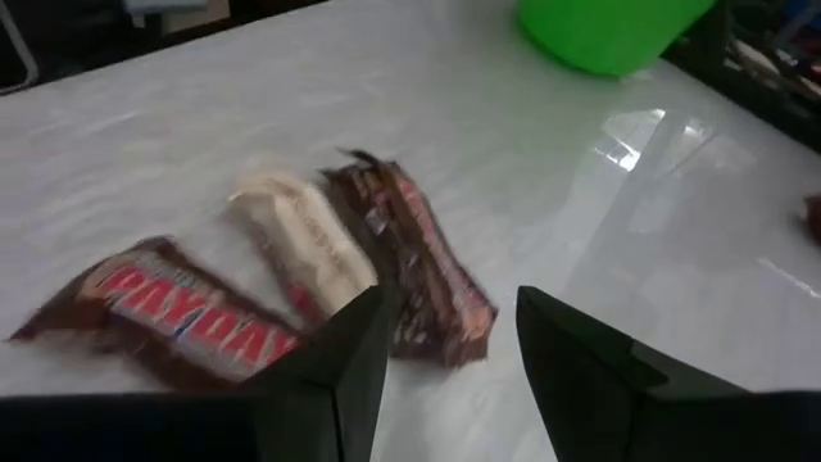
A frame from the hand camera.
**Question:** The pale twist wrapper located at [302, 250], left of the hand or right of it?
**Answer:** Left

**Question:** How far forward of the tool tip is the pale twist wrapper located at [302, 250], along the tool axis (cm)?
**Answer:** 2.9 centimetres

